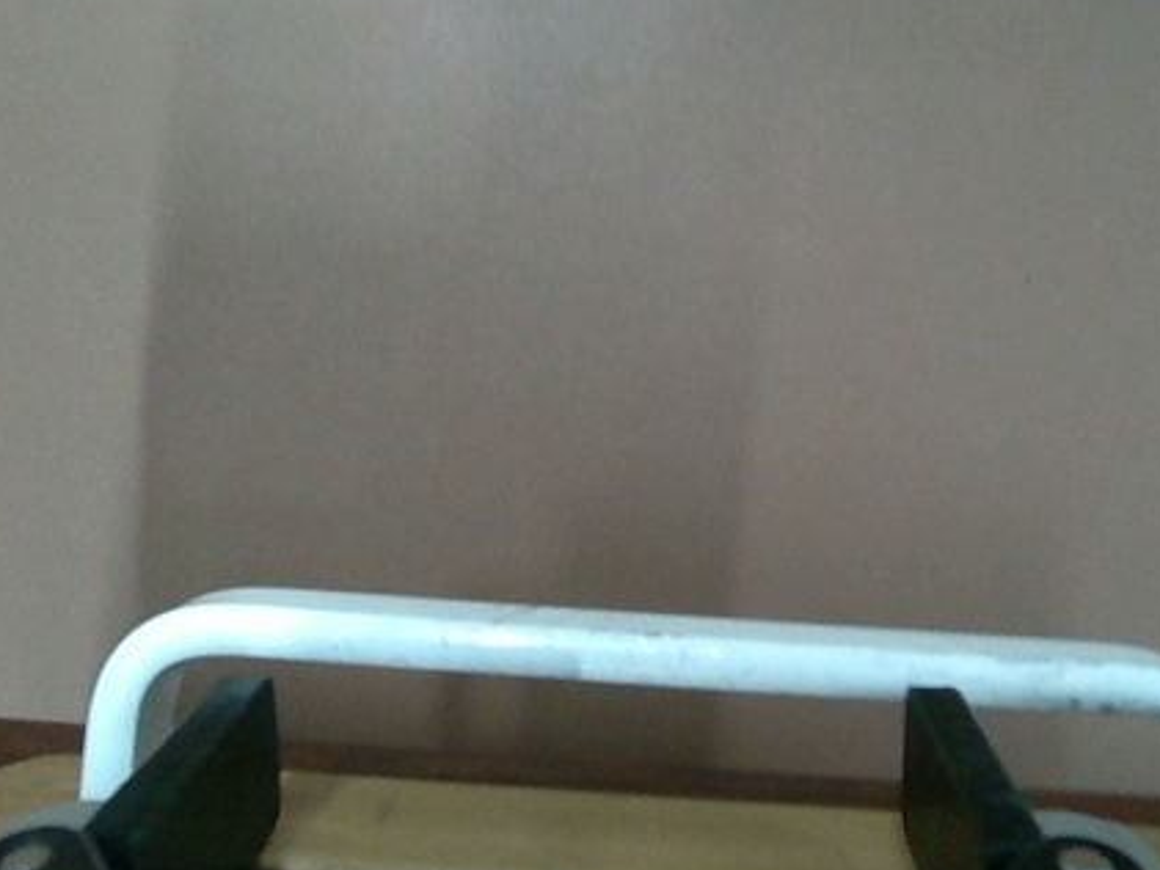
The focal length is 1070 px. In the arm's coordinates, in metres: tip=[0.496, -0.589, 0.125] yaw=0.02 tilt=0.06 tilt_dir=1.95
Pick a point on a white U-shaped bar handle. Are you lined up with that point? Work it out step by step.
White U-shaped bar handle: pixel (679, 645)
Where the gripper would land: (630, 544)
Offset right in the image ≈ 0.013 m
Offset up in the image ≈ 0.021 m, ignoring height (the point only appears below the landing spot because of the viewpoint)
Image right, in the arm's axes = (cos(yaw), sin(yaw)) = (cos(0.02), sin(0.02)) = (1.000, 0.020)
Image up, in the arm's axes = (-sin(yaw), cos(yaw)) = (-0.020, 1.000)
Move = offset right × image right + offset up × image up = 0.013 × (1.000, 0.020) + 0.021 × (-0.020, 1.000) = (0.013, 0.021) m
Goal = tip + move = (0.496, -0.589) + (0.013, 0.021) = (0.509, -0.568) m
Distance to move = √(0.013² + 0.021²) = 0.025 m
Lined up (within 0.02 m)? 0.025 ≥ 0.02, so no
